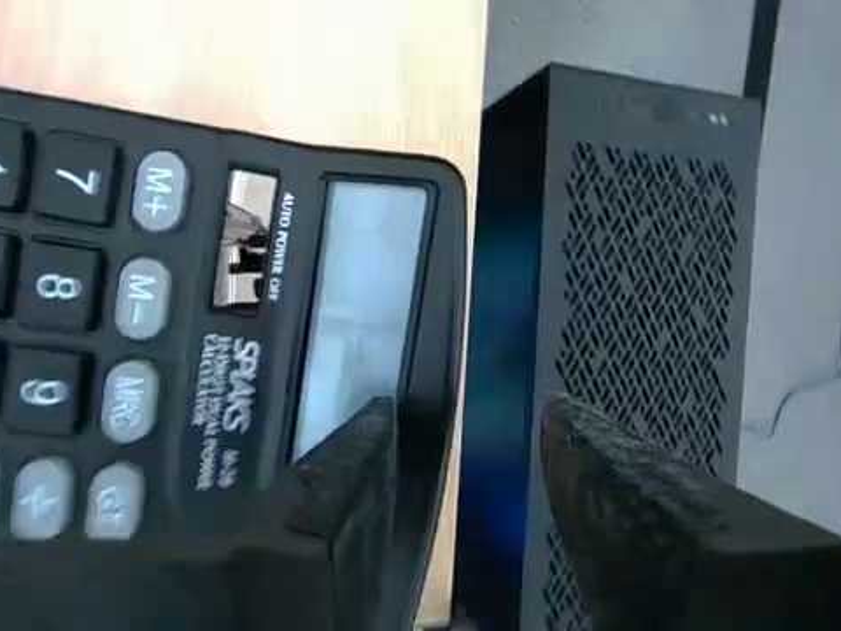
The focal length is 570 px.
lateral offset of the black calculator located at x=151, y=288 from the gripper fingers?
Options: 65 millimeters to the right | 65 millimeters to the left
65 millimeters to the left
Along the line the hand is pointing, how far ahead of the fingertips does the black calculator located at x=151, y=288 lie?
Options: 17 millimeters | 30 millimeters | 54 millimeters
17 millimeters
Looking through the wrist camera, do I go up or down to face the black calculator located at x=151, y=288 head-on?
Options: up | down
up
